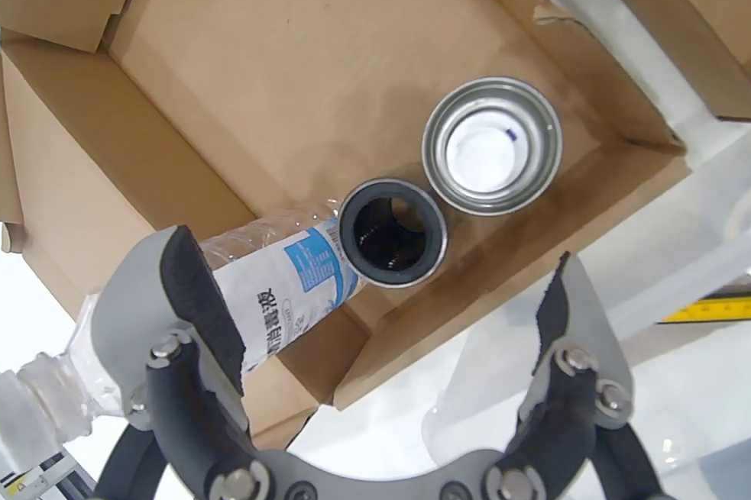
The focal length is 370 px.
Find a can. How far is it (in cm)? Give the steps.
Pixel: (493, 137)
Endpoints: (492, 77), (492, 214)
Apparent size = 214 - 77 = 137 px
Actual size ≈ 4.1 cm
Depth = focal length * actual size / apparent size = 370 * 4.1 / 137 = 11.1 cm
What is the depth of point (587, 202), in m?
0.155
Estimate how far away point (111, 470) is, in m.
0.076
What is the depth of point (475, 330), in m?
0.242
